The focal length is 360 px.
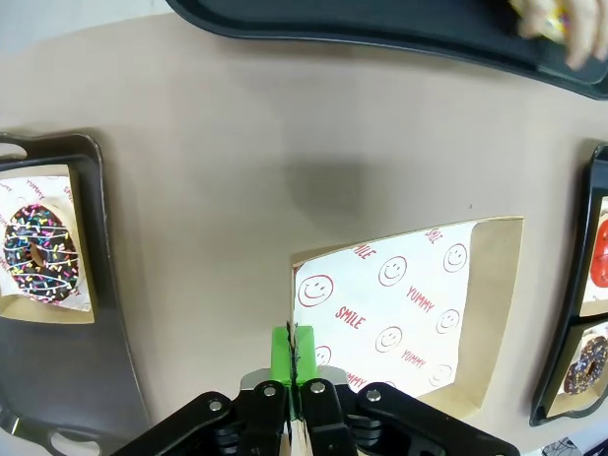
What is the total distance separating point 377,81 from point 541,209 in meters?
0.228

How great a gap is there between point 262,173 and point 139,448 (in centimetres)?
25.4

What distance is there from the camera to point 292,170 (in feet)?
1.000

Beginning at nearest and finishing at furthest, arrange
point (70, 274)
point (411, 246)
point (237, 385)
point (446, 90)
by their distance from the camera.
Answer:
1. point (411, 246)
2. point (70, 274)
3. point (446, 90)
4. point (237, 385)

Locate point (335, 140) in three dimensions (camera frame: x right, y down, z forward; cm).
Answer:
(2.7, -7.6, 30.2)

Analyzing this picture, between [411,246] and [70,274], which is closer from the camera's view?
[411,246]

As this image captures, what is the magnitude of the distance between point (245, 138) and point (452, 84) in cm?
19.9

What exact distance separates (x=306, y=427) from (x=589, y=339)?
471 millimetres

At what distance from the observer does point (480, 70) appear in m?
0.298

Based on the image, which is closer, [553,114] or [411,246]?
[411,246]

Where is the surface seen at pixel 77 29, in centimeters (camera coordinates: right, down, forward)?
(-21.6, -19.3, 25.6)

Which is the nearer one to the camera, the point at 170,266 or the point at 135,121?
the point at 135,121

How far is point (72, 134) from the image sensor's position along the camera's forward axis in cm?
25.5

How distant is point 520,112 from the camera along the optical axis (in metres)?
0.311

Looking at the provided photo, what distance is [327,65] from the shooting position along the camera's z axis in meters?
0.288

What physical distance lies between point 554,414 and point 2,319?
735 millimetres

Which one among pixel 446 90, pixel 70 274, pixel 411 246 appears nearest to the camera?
pixel 411 246

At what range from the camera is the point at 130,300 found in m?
0.316

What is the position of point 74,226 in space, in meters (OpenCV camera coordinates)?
(-0.196, -0.003, 0.262)

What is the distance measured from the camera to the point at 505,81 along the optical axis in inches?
11.90

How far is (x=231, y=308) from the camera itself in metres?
0.326

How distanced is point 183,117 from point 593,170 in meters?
0.430

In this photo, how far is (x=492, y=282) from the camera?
0.181 metres
